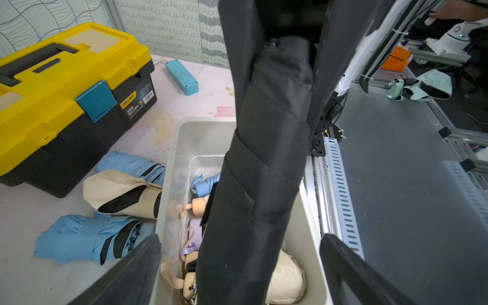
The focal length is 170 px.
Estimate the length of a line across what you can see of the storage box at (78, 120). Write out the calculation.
Actual span ~ 33.4 cm
Edge pixels: (78, 26), (78, 182)
Span in pixels = 182 - 26 = 156 px
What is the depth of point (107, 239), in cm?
28.7
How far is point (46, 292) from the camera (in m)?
0.280
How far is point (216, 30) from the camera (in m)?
0.661
